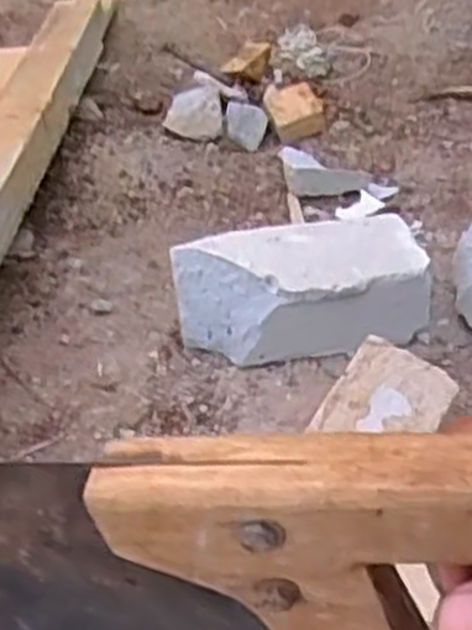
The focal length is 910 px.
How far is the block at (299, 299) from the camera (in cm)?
74.8
